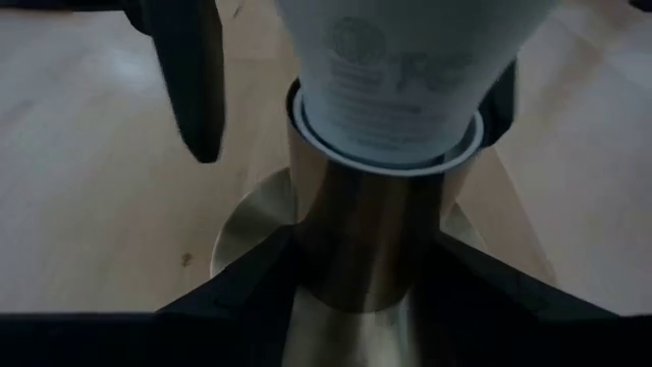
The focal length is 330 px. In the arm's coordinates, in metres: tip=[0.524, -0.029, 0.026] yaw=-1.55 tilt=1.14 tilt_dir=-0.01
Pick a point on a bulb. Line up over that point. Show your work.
Bulb: at (403, 59)
Spot straight below the gripper: (351, 279)
Gap right in the picture: about -0.003 m
Gap up in the picture: about -0.018 m, after correcting for the viewing angle (in raw pixels, the point is above the landing spot)
Picture right, in the arm's axes = (cos(yaw), sin(yaw)) = (cos(-1.55), sin(-1.55)) = (0.021, -1.000)
Picture up, in the arm's axes = (-sin(yaw), cos(yaw)) = (1.000, 0.021)
Move = gap right * picture right + gap up * picture up = -0.003 * (0.021, -1.000) + (-0.018) * (1.000, 0.021) = (-0.018, 0.003) m
Goal = tip + move = (0.524, -0.029) + (-0.018, 0.003) = (0.506, -0.026) m
Distance to move = sqrt((-0.018)^2 + 0.003^2) = 0.018 m
Lined up already (within 0.02 m)? 0.018 < 0.02, so yes
